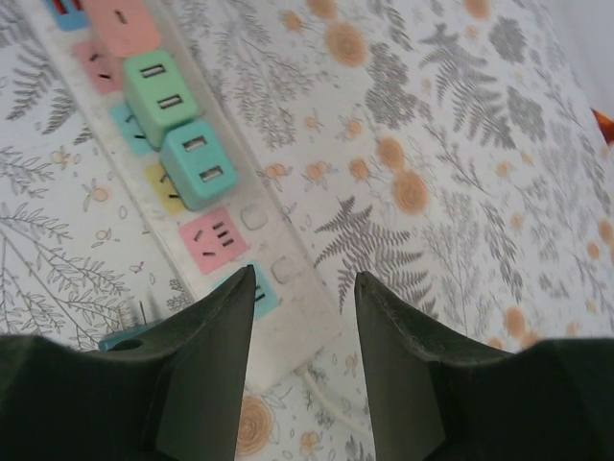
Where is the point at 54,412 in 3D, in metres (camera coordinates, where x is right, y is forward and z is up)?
(-0.025, 0.037, -0.018)

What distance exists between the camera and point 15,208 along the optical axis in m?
0.227

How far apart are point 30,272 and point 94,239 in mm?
39

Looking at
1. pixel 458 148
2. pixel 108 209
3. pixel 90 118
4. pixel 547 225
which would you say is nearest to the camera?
pixel 90 118

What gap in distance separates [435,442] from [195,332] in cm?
5.2

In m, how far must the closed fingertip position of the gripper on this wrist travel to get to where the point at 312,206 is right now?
0.163

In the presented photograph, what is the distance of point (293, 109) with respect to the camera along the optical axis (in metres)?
0.312

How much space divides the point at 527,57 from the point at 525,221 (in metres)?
0.203

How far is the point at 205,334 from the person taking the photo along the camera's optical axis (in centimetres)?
8.2

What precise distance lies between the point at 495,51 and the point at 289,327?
1.284 ft

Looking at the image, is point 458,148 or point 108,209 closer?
point 108,209

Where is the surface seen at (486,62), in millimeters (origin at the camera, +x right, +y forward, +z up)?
(199, 418, 185)

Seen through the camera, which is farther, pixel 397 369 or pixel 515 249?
pixel 515 249

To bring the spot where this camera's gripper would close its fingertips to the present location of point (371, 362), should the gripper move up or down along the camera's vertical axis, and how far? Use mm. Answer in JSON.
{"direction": "down", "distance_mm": 19}

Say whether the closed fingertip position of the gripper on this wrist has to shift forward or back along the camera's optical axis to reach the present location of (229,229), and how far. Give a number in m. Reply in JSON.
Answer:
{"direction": "forward", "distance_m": 0.098}

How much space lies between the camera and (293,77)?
1.038ft

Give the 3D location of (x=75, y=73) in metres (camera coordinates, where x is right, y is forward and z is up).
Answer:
(-0.139, 0.223, 0.093)

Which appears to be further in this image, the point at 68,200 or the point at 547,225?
the point at 547,225

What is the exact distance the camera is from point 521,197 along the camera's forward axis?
41.2 cm

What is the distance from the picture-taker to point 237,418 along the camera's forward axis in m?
0.113

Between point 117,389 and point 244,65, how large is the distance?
29.4cm

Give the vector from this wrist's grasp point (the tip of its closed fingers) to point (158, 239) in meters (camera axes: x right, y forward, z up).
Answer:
(-0.091, 0.083, 0.013)

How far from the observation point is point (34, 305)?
0.225 m

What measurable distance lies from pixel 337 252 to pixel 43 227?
8.08 inches

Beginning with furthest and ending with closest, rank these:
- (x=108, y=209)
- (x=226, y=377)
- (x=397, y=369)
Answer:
(x=108, y=209)
(x=226, y=377)
(x=397, y=369)

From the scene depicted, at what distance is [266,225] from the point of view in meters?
0.258

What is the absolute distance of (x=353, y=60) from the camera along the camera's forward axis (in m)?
0.344
